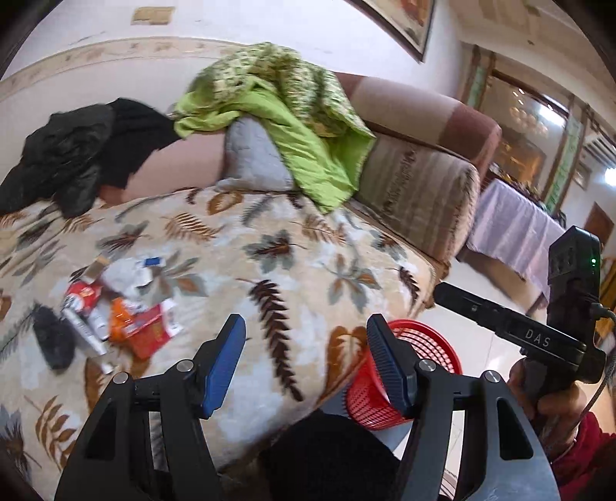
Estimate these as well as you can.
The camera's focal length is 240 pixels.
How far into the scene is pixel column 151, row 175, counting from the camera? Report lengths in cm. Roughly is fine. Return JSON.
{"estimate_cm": 61}
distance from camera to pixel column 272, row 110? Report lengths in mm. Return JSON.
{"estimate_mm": 719}
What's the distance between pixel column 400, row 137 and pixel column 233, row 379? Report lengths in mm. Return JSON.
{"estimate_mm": 888}
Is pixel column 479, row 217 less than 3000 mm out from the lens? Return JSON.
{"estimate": true}
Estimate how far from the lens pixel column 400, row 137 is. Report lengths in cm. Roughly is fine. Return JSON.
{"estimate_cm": 75}
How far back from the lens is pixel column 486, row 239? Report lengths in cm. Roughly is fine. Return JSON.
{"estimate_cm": 148}
